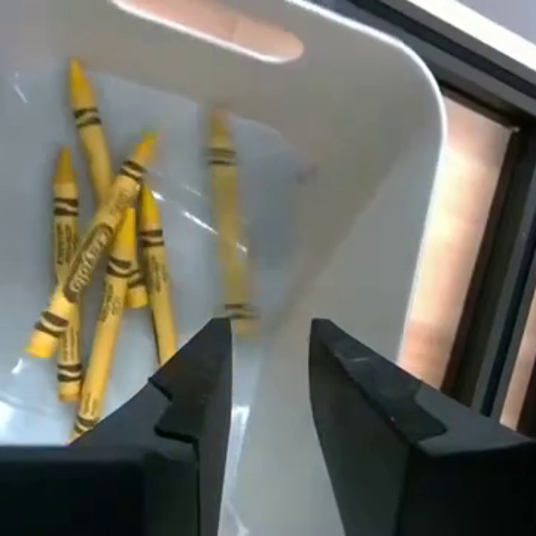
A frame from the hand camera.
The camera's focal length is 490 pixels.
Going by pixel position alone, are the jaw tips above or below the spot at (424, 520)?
above
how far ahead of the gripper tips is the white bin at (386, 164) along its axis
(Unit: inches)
2.1
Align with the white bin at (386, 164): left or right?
right
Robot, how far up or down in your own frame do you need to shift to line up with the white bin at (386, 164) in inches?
up 1.3
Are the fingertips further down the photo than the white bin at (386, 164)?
yes
